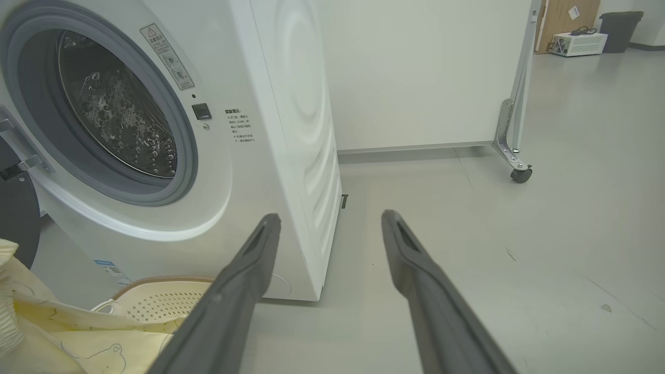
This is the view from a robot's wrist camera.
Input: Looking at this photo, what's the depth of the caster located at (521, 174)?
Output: Roughly 83.0cm from the viewpoint.
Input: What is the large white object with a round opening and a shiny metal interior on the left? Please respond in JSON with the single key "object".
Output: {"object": "washing machine"}
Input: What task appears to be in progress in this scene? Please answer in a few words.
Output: Doing laundry
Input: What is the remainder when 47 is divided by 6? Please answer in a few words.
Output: Five
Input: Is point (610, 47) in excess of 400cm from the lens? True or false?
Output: false
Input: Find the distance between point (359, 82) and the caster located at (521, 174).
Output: 61.2cm
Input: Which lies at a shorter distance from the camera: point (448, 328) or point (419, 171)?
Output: That's point (448, 328).
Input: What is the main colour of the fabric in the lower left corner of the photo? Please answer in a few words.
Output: Pale yellow
